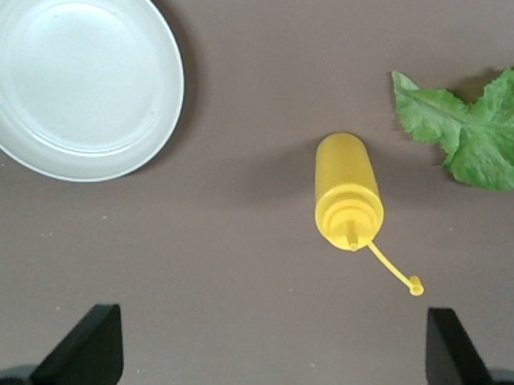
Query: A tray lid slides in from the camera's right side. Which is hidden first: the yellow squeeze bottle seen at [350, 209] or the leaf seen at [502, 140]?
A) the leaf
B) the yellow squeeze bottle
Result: A) the leaf
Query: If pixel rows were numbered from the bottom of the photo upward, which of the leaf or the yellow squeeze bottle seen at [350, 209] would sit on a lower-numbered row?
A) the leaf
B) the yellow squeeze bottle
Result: B) the yellow squeeze bottle
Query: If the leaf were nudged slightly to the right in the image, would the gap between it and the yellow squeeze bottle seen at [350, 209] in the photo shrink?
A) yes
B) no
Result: B) no
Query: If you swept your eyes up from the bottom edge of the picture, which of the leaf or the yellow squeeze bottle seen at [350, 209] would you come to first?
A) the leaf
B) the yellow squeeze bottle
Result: B) the yellow squeeze bottle
